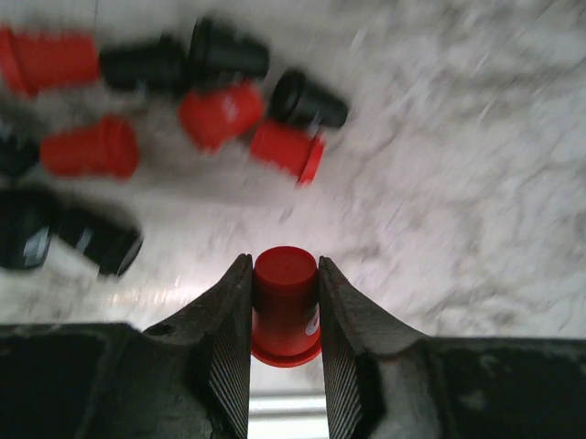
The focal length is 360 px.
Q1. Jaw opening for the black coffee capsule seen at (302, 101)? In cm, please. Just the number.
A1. 2.6

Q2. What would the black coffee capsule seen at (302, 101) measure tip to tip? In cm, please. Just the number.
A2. 4.7

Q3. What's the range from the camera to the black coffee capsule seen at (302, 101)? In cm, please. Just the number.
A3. 20.9

